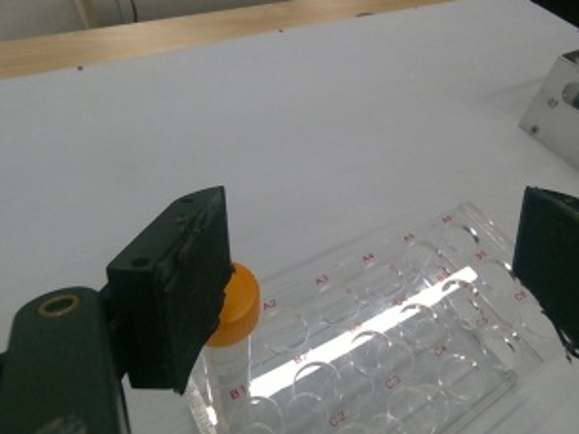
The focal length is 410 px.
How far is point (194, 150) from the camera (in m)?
0.311
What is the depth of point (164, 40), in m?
0.439
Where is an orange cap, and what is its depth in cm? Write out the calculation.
Pixel: (242, 292)
Endpoints: (227, 345), (251, 273)
Size in the image = √((251 - 227)² + (345 - 273)²) = 76 px
Physical size ≈ 1.6 cm
Distance from the camera = focal length · physical size / size in the image = 410 · 1.6 / 76 = 8.6 cm
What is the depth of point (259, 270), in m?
0.252
